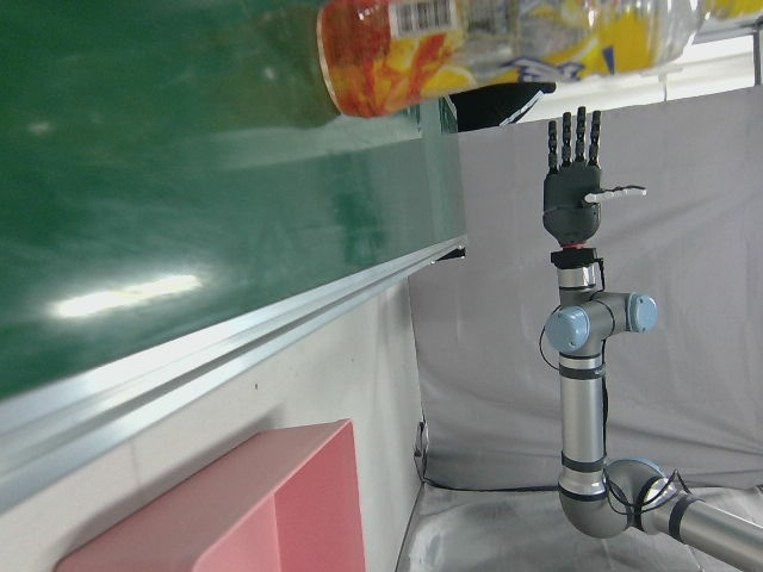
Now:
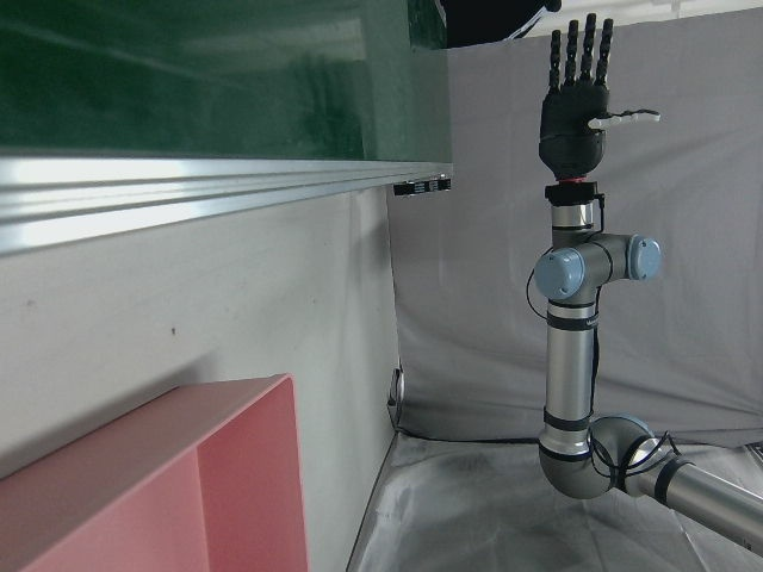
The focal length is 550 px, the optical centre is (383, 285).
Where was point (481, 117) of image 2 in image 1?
[489, 190]
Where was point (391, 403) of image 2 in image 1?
[417, 454]
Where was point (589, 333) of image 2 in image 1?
[597, 381]
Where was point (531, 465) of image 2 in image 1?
[552, 511]
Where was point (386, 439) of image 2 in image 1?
[414, 489]
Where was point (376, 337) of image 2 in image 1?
[402, 392]
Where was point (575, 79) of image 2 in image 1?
[571, 160]
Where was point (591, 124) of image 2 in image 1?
[588, 198]
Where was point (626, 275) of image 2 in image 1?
[627, 329]
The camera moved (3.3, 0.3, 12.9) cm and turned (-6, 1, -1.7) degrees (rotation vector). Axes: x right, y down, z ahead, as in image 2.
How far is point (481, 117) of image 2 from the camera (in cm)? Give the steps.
In image 1: (489, 190)
Lens distortion: small
Corrected for the turn = (489, 190) rotated by (6, -1, 1.7) degrees = (485, 133)
Shift in y = 133 − 117 = 16 px
Pixels from centre = 133 − 285 = -152 px
Depth = (focal length × move down − pixels from centre × move ahead) / shift = (550 × 0.3 − (-152) × 12.9) / 16 = (165 − (-1960.8)) / 16 = 2125.8 / 16 = 132.9 cm
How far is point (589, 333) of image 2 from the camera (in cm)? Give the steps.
In image 1: (597, 381)
Lens distortion: small
Corrected for the turn = (597, 381) rotated by (6, -1, 1.7) degrees = (581, 328)
Shift in x = 581 − 589 = -8 px, too small to triangulate
Depth ≈ 91.4 cm
